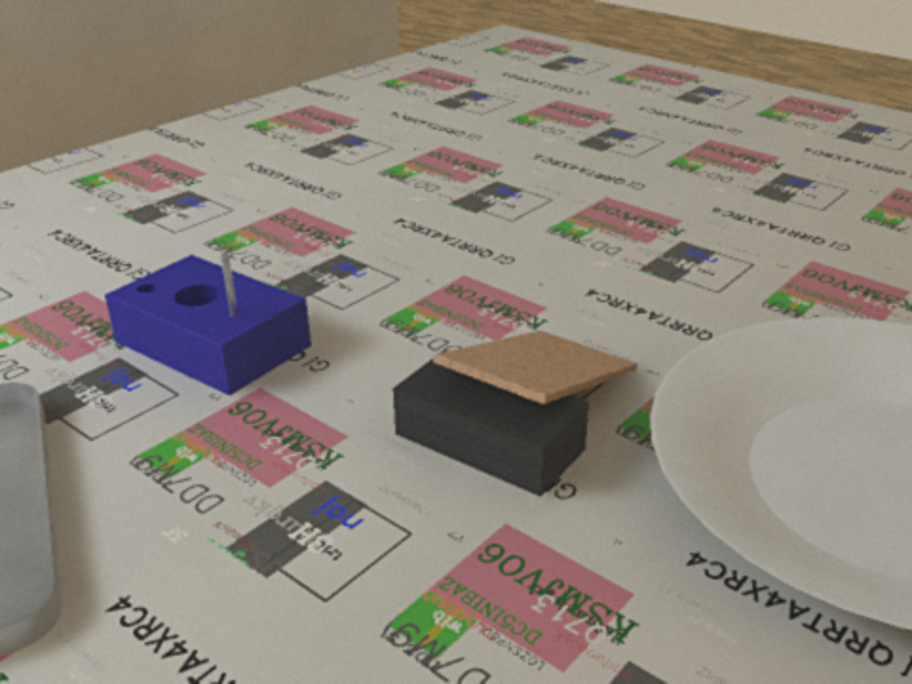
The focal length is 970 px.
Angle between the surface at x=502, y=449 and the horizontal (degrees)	90
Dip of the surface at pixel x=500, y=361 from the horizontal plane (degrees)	20
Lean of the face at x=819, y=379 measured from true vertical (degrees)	70
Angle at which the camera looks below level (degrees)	32
